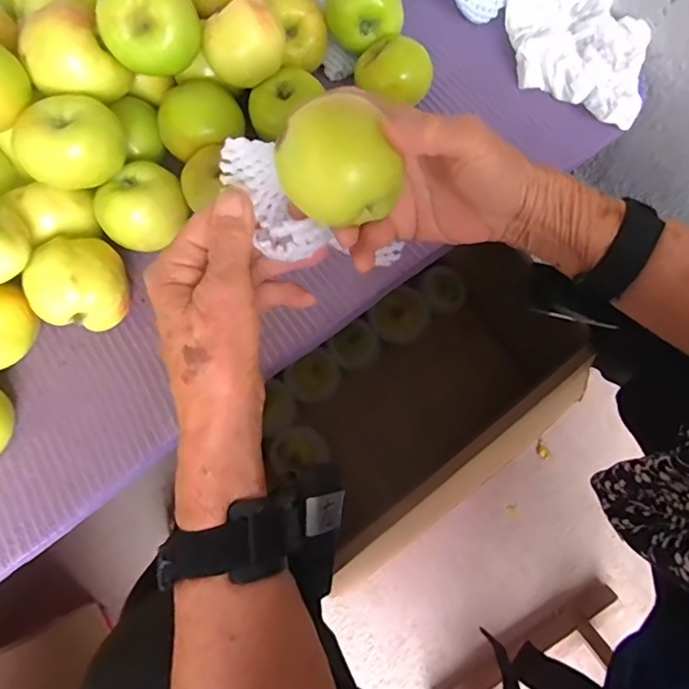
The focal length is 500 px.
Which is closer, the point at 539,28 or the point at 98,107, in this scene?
the point at 98,107

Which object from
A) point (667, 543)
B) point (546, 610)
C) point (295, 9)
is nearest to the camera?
point (667, 543)

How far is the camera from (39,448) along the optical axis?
1.246 ft

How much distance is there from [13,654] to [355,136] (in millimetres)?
600

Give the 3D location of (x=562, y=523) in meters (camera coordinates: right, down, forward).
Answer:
(0.313, 0.251, 0.715)

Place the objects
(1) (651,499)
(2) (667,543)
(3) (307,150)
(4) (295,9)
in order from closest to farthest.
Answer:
(3) (307,150), (2) (667,543), (1) (651,499), (4) (295,9)

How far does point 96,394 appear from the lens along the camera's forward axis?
38.7 centimetres

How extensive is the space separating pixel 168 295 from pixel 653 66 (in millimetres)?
451

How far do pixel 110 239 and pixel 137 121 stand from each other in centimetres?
9.6

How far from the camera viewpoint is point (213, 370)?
9.71 inches

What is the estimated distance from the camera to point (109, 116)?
347mm

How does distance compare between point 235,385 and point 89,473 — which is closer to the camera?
point 235,385

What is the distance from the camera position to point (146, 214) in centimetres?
37.1

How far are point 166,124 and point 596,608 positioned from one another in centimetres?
75.6

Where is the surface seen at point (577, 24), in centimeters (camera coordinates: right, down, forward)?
(21.0, -28.8, 41.2)

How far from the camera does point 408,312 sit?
0.762 m

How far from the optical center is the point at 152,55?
34.5 cm

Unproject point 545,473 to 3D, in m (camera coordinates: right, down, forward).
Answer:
(0.299, 0.186, 0.736)

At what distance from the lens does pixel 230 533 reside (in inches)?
9.89

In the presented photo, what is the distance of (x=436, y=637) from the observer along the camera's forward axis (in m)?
0.700

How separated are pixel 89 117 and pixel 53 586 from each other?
66.9 centimetres

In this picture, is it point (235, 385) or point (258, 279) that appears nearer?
point (235, 385)

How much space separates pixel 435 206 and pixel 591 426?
0.576m
